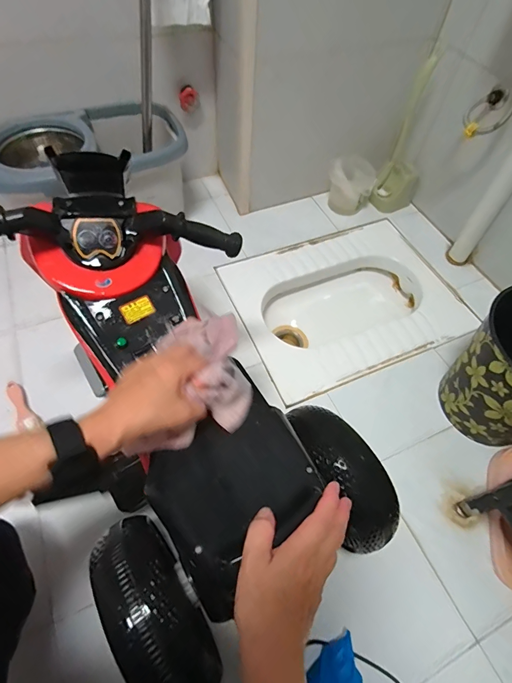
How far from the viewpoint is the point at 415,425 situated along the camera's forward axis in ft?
2.52

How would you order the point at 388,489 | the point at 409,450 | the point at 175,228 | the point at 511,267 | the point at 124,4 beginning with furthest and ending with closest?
the point at 511,267, the point at 124,4, the point at 409,450, the point at 388,489, the point at 175,228

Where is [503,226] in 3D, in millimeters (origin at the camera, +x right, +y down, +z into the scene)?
(644, -298, 954)

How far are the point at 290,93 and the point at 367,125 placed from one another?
0.806ft

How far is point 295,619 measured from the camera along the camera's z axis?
278 mm

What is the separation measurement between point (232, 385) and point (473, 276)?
888 millimetres

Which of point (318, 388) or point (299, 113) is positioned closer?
point (318, 388)

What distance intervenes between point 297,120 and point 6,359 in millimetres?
948

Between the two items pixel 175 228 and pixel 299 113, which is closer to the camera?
pixel 175 228

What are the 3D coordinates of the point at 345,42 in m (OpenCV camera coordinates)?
(0.214, -0.712, 0.872)

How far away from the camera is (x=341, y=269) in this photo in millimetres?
1036

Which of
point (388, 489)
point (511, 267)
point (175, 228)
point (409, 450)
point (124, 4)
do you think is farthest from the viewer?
point (511, 267)

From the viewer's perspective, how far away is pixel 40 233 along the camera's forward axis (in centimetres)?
43.0

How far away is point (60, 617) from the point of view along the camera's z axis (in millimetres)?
579

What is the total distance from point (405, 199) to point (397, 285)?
270 mm

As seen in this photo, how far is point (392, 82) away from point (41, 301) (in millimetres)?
1041

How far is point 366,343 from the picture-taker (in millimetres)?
907

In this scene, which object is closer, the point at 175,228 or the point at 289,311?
the point at 175,228

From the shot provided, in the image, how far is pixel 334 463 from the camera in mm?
495

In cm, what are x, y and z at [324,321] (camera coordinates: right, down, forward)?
(19.7, -5.9, 106.3)

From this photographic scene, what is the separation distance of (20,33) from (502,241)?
1275 millimetres

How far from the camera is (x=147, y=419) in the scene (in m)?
0.34

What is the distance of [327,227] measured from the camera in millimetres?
1184
